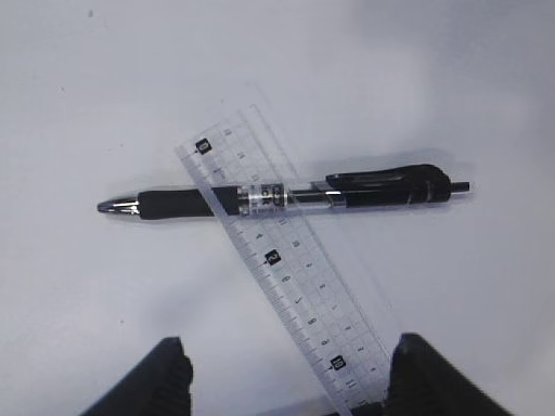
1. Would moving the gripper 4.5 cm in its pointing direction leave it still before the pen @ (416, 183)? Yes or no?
Yes.
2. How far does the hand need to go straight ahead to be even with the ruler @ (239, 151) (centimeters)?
10.3
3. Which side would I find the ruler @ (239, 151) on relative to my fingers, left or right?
left
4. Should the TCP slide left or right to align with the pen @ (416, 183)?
right
